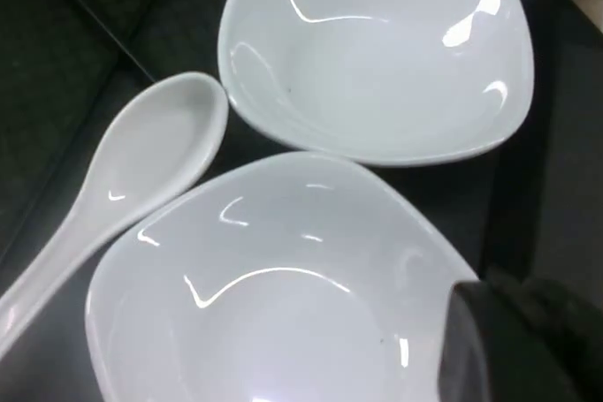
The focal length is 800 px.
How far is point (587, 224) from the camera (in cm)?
29.4
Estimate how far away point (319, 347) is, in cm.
29.2
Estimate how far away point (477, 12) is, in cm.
35.9
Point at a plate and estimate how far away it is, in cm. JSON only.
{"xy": [378, 54], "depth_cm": 37.1}
